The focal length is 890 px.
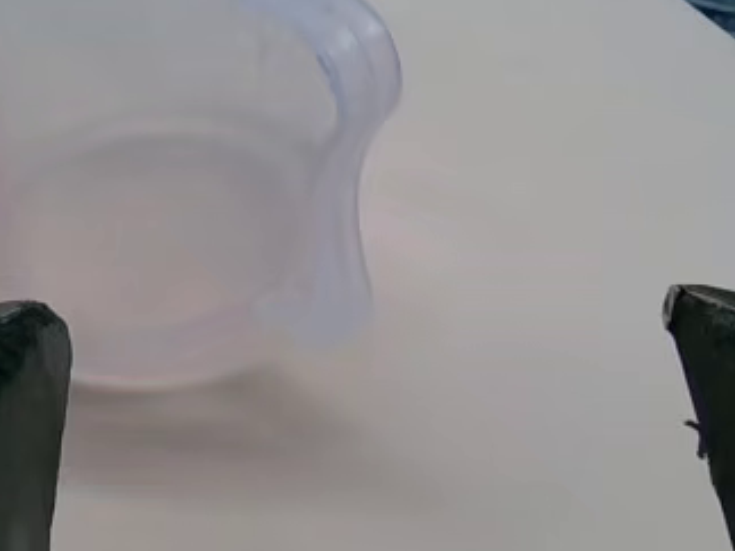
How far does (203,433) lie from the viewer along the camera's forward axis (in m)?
0.177

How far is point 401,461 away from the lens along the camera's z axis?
175 mm

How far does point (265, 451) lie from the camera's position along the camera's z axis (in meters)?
0.175

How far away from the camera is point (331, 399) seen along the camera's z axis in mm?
184

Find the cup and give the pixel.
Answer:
[133,135]

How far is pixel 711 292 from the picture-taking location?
9.6 cm
